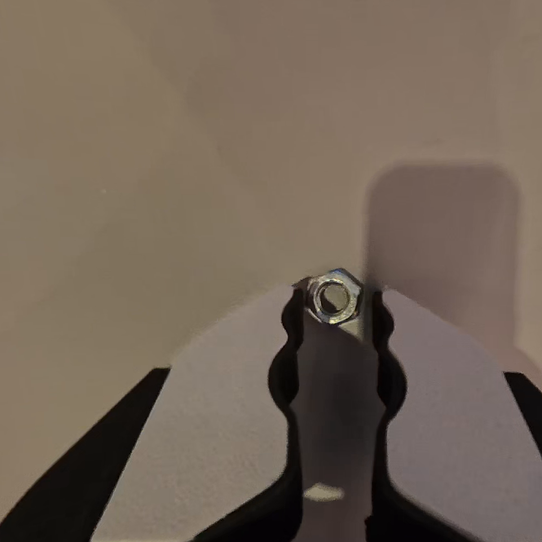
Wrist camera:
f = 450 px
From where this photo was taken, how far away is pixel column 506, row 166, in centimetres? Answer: 14.1
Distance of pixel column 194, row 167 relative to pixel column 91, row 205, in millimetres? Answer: 38
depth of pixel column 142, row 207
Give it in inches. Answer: 6.5
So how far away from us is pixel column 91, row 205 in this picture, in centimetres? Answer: 16.9
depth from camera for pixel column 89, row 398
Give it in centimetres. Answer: 16.1
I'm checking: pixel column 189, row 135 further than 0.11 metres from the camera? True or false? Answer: true
